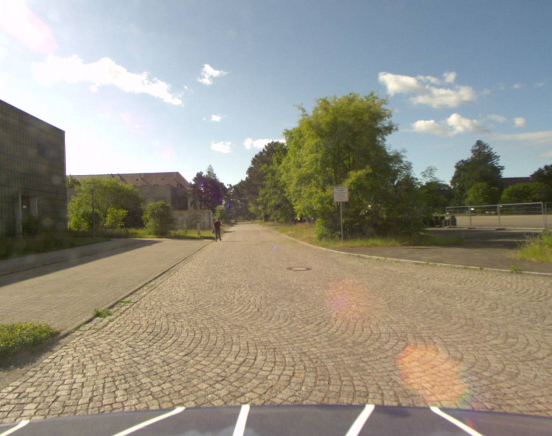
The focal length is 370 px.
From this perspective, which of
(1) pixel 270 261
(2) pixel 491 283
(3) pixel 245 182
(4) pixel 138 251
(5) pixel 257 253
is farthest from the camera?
(3) pixel 245 182

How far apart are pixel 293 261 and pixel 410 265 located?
4.01m

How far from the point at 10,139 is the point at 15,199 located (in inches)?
172

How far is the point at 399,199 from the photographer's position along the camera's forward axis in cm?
2173

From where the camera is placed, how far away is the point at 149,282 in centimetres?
967

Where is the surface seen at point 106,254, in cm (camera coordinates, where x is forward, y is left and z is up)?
(1710, 822, -177)

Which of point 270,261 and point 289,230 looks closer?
point 270,261

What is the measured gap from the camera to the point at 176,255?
55.9 feet

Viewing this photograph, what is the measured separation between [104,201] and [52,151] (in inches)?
454

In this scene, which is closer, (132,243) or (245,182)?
(132,243)

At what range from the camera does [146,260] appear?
14.8 metres

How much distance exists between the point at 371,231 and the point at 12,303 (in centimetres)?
1590

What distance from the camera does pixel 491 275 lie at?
10301mm

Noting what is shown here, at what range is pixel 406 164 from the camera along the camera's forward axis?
20.6 meters

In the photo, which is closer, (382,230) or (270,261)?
(270,261)

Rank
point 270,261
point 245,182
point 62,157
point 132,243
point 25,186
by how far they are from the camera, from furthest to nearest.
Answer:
point 245,182 → point 62,157 → point 25,186 → point 132,243 → point 270,261

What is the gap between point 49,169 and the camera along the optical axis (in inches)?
1224

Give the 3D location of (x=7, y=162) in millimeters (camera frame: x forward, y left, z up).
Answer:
(25298, 19604, 4037)

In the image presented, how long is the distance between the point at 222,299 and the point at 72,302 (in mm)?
3117

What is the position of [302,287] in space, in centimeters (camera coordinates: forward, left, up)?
(892, -60, -167)

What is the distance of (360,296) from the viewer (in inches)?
312

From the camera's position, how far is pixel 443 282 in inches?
381

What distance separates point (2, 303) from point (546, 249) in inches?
578
